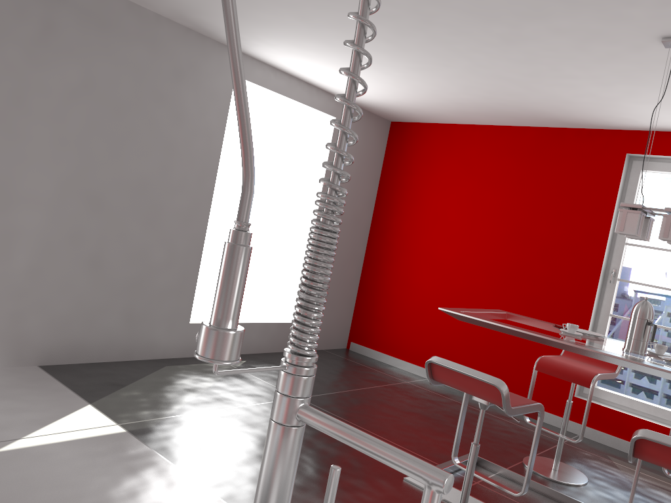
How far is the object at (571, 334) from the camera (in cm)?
320.3
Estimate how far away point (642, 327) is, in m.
2.866
